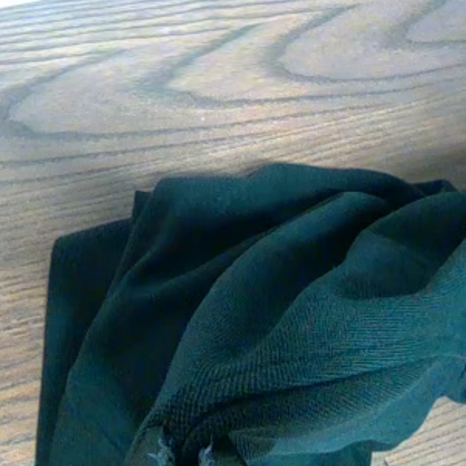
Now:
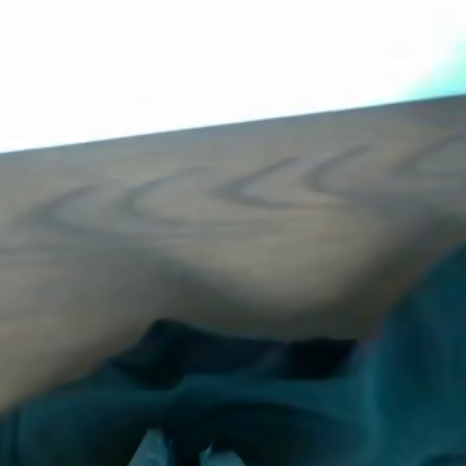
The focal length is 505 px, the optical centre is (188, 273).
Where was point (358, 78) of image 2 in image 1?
out of view
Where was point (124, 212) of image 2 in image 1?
[6, 125]
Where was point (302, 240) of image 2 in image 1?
[265, 149]
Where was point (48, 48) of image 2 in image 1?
out of view
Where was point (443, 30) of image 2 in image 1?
out of view
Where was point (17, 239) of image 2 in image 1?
out of view
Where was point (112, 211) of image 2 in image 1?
out of view
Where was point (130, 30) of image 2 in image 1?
out of view
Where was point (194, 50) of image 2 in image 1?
out of view
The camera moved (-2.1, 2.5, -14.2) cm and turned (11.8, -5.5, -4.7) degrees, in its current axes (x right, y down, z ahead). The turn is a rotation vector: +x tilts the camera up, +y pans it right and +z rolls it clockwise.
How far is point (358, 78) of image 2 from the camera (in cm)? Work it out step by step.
In image 1: out of view, so can't triangulate
Depth by eye ≈ 56.7 cm
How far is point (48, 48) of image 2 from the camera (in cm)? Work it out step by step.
In image 1: out of view, so can't triangulate
Depth by eye ≈ 46.3 cm
